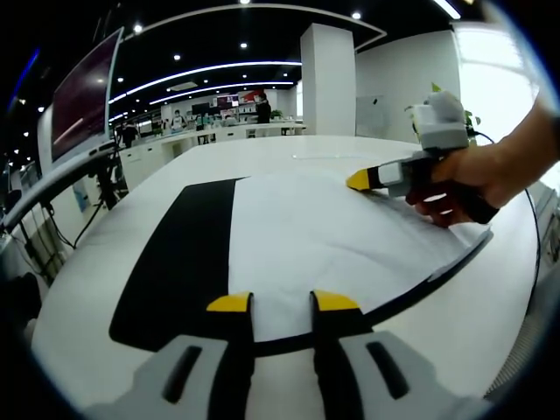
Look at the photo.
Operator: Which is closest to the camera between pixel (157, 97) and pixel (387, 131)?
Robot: Pixel (387, 131)
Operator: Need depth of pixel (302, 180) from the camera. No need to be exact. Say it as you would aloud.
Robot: Thirty-one centimetres
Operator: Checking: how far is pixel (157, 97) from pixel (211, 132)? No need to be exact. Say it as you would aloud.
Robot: Four hundred eighty-six centimetres
